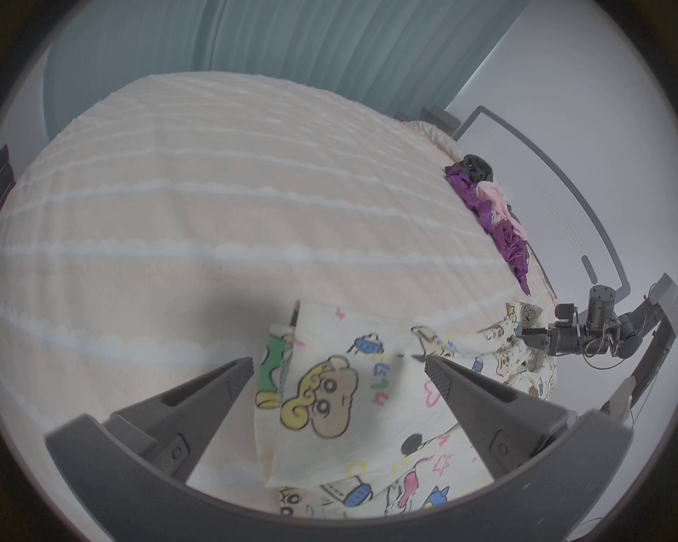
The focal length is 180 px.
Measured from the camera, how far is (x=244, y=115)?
0.256 m

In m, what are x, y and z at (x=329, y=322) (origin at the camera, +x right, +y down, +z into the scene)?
(-0.006, 0.036, 0.125)

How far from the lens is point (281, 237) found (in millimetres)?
157

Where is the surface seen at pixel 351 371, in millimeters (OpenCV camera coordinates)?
(9, 63, 106)

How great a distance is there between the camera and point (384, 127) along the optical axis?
1.955ft

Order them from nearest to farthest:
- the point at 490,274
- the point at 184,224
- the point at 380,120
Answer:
1. the point at 184,224
2. the point at 490,274
3. the point at 380,120

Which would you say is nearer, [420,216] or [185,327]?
[185,327]

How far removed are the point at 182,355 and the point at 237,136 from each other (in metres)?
0.289

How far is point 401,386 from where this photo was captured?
10.9cm

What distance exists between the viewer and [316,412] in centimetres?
8.6

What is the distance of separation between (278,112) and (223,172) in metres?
0.280

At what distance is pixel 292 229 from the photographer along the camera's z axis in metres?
0.165

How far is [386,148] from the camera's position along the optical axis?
0.425 m

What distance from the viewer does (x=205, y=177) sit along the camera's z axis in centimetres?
15.5

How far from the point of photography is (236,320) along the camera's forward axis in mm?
110

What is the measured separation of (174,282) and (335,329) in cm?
11.9

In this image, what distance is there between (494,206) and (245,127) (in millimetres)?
690

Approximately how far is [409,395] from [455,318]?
130mm

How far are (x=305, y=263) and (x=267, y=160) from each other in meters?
0.161

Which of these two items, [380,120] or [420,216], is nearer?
[420,216]

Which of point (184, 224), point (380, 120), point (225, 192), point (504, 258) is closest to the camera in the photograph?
point (184, 224)

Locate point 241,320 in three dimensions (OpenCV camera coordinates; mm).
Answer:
(-64, 33, 111)
